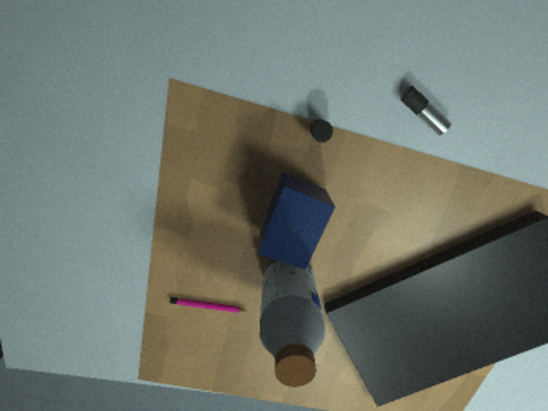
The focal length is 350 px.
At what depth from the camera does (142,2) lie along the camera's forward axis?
31.1 centimetres

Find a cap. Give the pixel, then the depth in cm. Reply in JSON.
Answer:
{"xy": [322, 131], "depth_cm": 31.2}

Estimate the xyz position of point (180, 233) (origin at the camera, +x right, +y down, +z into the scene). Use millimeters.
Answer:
(-96, 34, 363)

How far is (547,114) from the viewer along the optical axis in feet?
1.084

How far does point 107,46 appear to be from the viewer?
1.049 feet

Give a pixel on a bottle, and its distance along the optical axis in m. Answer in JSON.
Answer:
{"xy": [292, 322], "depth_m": 0.257}

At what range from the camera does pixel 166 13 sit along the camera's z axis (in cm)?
31.3

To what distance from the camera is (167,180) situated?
0.348 metres

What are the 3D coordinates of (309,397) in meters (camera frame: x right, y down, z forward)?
(0.047, 0.261, 0.425)

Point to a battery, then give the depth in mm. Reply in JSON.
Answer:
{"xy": [425, 111], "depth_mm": 317}

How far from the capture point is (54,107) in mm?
332

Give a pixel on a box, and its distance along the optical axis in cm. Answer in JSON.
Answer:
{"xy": [454, 311], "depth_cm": 36.4}

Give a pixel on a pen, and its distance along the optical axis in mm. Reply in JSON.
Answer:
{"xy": [207, 304], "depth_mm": 379}

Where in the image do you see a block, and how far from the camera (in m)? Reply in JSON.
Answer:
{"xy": [295, 221], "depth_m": 0.296}

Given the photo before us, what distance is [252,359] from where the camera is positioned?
0.408 meters

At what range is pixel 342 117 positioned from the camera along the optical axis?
332 millimetres
